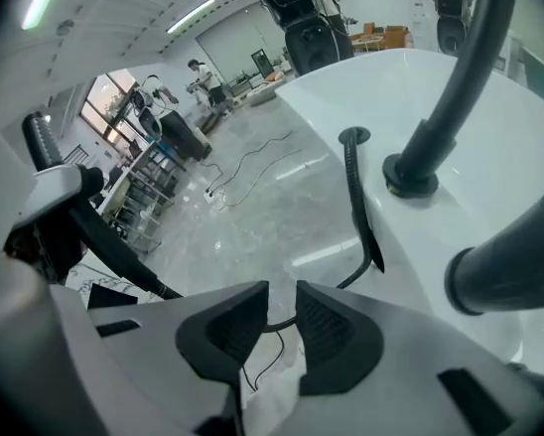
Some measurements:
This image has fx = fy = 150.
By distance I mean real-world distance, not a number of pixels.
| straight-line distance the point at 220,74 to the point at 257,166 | 16.3 ft |
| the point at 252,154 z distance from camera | 4.9 ft |
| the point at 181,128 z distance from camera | 6.6 ft |
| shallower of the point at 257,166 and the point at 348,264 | the point at 348,264 |
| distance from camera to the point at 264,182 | 3.8 ft |
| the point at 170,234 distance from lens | 5.2 ft |
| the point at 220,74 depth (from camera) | 11.7 ft |
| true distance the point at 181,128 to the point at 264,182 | 6.6 ft |
